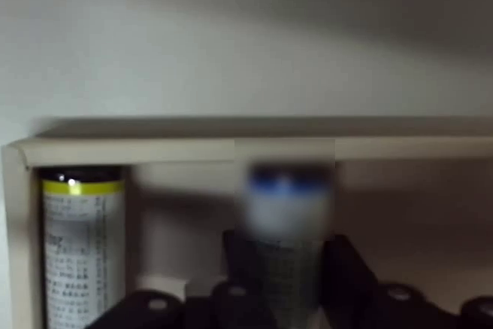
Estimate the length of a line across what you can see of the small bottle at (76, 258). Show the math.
True size ≈ 2.3 cm
Edges: (44, 260), (124, 257)
Size in the image = √((124 - 44)² + (260 - 257)²) = 80 px
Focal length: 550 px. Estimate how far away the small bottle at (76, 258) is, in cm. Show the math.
Depth = focal length × true size / size in the image = 550 × 2.3 / 80 = 15.8 cm
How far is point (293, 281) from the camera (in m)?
0.155
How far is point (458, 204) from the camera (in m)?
0.184
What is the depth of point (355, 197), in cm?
18.2
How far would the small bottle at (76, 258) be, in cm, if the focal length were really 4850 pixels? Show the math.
Depth = focal length × true size / size in the image = 4850 × 2.3 / 80 = 139.4 cm
